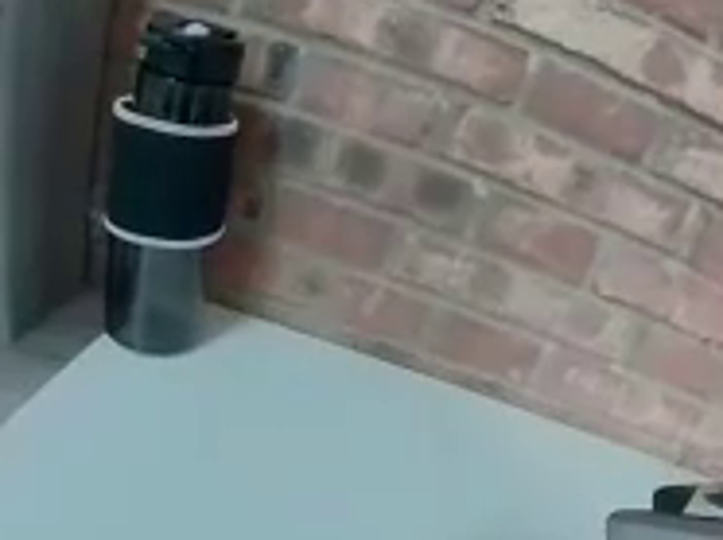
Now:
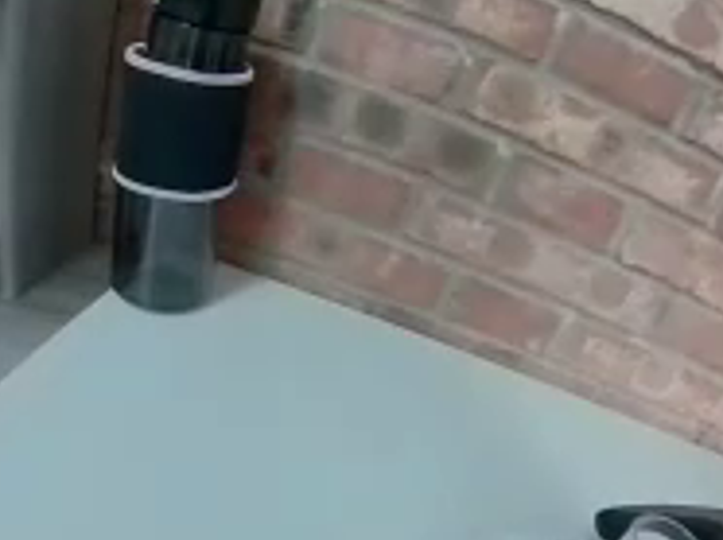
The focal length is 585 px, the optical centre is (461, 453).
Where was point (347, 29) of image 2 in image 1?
[327, 76]
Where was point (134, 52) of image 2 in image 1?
[122, 105]
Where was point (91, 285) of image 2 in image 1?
[85, 329]
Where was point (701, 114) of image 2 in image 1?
[670, 149]
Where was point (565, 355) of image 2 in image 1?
[547, 384]
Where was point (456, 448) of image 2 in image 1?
[443, 479]
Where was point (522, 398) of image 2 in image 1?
[506, 427]
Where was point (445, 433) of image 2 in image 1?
[431, 464]
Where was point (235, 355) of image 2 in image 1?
[226, 394]
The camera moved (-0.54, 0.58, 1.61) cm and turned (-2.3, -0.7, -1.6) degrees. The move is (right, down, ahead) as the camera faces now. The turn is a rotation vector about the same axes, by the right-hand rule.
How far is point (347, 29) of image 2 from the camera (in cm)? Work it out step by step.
In image 1: (327, 76)
Lens distortion: too large to triangulate
Depth ≈ 39.8 cm
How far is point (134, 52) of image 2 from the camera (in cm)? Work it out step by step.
In image 1: (122, 105)
Lens distortion: too large to triangulate
Depth ≈ 31.4 cm
